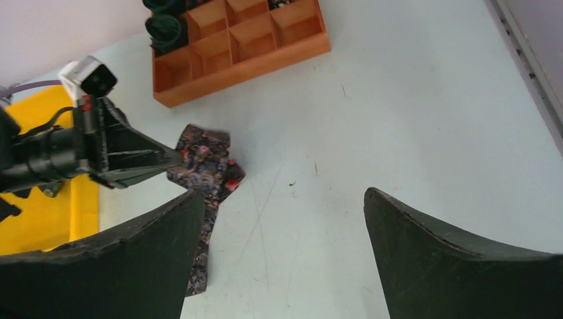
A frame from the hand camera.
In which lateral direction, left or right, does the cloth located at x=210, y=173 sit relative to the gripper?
left
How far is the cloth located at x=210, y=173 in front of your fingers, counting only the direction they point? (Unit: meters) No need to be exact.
0.12 m
